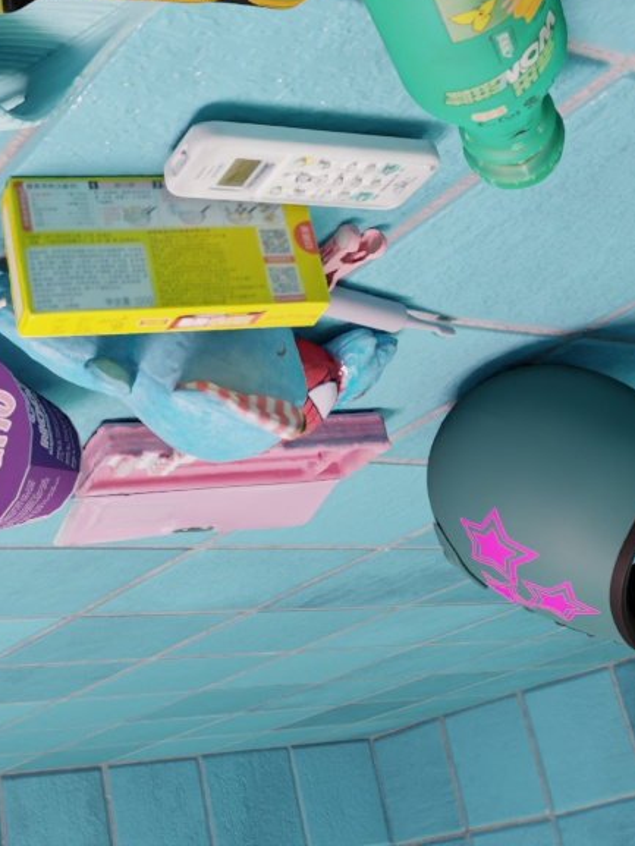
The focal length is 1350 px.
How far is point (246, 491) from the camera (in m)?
1.034
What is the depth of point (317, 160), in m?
0.634
